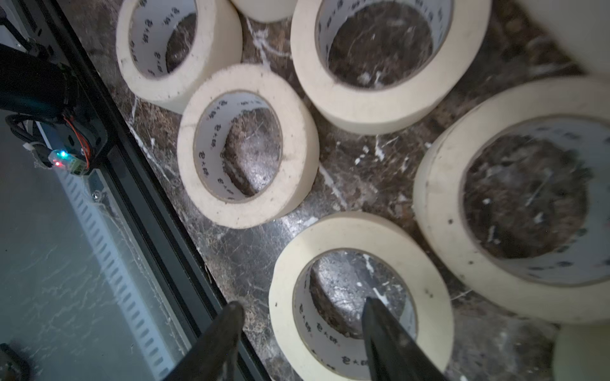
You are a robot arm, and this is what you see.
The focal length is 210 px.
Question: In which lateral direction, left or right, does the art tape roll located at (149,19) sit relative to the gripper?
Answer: left

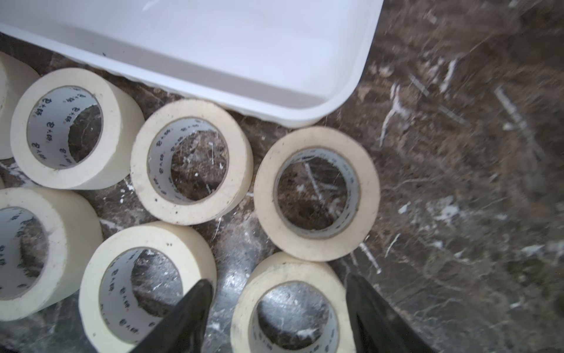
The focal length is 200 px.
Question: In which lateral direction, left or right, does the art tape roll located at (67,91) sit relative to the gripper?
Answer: left

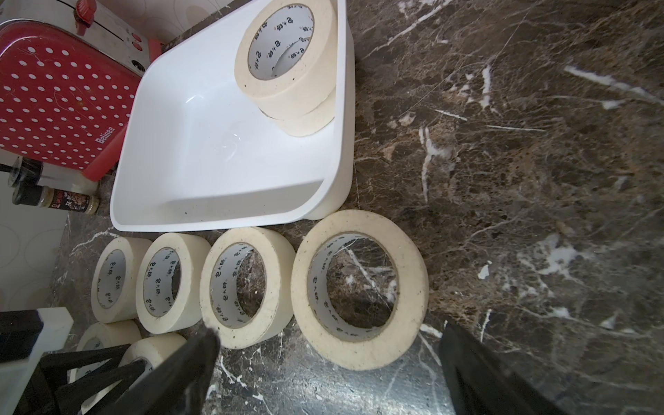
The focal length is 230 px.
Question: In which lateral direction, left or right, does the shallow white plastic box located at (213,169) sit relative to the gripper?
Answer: left

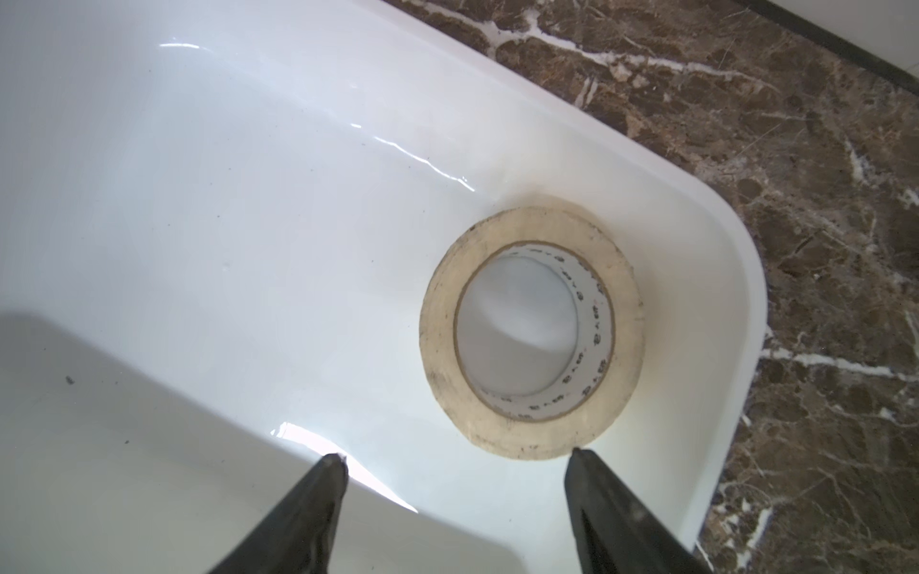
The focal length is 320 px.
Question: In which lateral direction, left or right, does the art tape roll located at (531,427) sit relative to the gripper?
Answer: right

